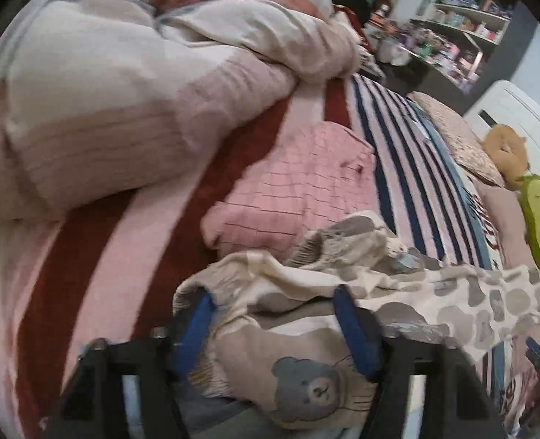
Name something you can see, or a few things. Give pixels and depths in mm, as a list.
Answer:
- pink checked cloth [294, 192]: 180 mm
- rumpled duvet [130, 93]: 124 mm

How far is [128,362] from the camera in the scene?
54 mm

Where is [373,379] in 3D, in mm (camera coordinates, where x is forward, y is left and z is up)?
(59, -37, -57)

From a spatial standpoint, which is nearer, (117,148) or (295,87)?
(117,148)

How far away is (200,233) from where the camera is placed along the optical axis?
21.1 cm

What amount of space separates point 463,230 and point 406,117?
52.6cm

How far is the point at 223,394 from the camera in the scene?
0.355 ft

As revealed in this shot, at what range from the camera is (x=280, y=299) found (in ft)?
0.45

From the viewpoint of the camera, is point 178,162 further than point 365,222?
Yes

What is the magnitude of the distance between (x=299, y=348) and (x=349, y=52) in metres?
0.65

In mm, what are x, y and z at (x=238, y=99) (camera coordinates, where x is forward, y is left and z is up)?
(238, 38, 143)

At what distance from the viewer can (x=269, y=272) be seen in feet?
0.45

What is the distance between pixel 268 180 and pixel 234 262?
0.08m

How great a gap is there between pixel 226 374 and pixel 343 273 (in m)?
0.13

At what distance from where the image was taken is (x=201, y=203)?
232mm

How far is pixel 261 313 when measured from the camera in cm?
13.5

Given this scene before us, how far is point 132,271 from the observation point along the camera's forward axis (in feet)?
0.56

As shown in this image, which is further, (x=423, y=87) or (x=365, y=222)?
(x=423, y=87)
